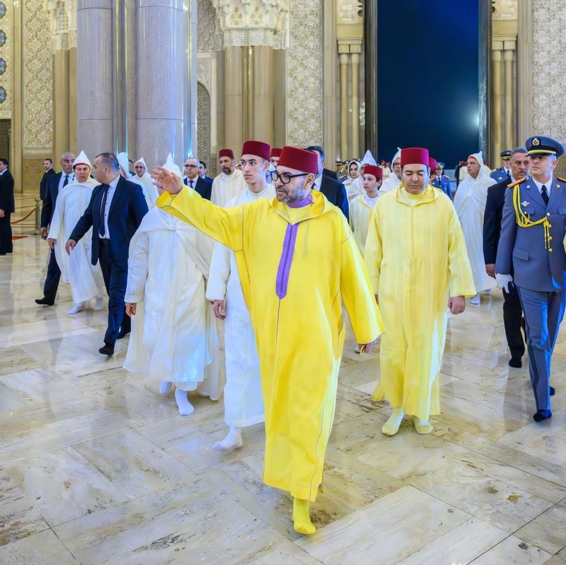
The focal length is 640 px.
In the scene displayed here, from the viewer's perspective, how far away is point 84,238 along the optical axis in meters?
6.79

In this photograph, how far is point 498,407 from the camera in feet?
12.9

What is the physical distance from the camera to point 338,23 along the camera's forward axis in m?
13.7

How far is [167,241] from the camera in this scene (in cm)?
393

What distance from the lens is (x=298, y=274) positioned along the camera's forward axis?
8.43 ft

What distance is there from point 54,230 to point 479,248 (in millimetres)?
4656

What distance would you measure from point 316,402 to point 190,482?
81 centimetres

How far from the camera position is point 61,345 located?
17.2ft

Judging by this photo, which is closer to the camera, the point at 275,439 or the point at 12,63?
the point at 275,439

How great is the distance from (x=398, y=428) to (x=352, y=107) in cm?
1125

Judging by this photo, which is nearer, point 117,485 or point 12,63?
point 117,485

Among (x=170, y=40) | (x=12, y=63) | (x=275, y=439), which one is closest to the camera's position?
(x=275, y=439)

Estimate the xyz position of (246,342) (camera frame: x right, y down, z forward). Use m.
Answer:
(-0.18, 0.30, 3.20)

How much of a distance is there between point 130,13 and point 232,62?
6.32 m

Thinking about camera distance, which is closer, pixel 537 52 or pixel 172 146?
pixel 172 146

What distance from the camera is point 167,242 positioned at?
393 centimetres

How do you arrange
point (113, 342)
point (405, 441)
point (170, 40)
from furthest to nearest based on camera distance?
point (170, 40) > point (113, 342) > point (405, 441)

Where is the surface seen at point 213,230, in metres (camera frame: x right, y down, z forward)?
(-0.28, -0.21, 2.63)

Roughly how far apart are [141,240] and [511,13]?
41.7 ft

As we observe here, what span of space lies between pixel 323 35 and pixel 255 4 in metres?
1.69

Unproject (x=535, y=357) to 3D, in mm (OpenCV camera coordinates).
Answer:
(1465, 435, 3725)

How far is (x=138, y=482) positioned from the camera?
9.68ft

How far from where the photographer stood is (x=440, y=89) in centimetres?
1402
